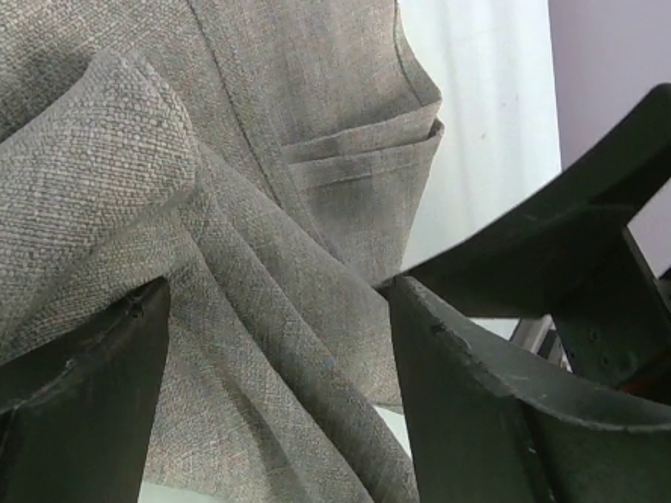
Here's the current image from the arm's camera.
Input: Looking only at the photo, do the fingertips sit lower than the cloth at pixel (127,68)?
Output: yes
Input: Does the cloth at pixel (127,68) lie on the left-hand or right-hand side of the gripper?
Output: left
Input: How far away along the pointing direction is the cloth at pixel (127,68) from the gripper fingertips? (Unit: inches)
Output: 0.5
